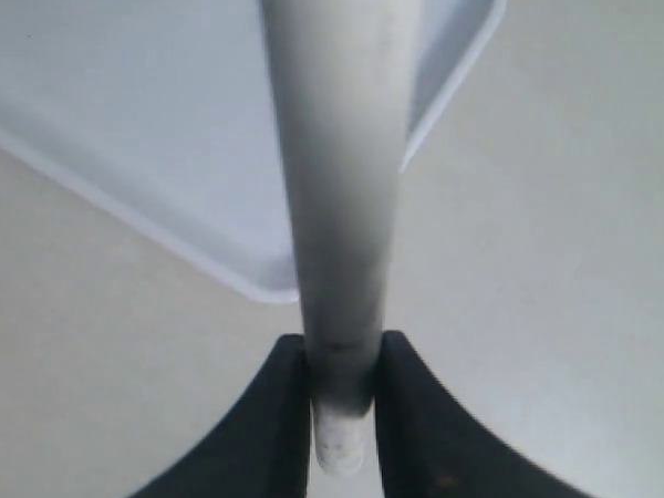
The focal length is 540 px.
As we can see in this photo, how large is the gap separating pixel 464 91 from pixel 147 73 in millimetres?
149

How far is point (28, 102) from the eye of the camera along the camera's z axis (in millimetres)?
238

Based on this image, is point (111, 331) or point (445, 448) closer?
point (445, 448)

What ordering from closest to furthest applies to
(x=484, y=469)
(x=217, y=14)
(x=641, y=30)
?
(x=484, y=469)
(x=217, y=14)
(x=641, y=30)

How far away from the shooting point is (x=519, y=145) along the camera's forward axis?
27.4 centimetres

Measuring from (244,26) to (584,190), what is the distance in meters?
0.189

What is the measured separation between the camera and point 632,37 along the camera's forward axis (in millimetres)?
274

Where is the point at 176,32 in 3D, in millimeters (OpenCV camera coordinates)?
(-69, -96, 240)

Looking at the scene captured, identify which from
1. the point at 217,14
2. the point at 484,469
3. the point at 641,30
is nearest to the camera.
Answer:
the point at 484,469

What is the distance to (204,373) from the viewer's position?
268 mm

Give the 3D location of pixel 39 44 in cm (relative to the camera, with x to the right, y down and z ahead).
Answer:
(-12.7, -8.8, 23.5)

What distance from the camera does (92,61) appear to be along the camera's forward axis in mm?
239

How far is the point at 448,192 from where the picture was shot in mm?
273

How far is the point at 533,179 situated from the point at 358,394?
0.202 metres

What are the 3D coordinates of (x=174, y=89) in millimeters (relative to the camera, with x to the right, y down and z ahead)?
(-71, -72, 245)

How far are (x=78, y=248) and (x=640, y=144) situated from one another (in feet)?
0.929

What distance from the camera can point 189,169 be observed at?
0.827 ft

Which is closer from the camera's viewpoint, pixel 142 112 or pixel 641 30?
pixel 142 112

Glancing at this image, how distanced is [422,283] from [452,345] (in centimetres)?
3.7

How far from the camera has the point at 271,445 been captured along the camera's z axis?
0.253ft

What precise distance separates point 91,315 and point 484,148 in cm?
20.5

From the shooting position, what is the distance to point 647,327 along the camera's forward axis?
0.991 ft
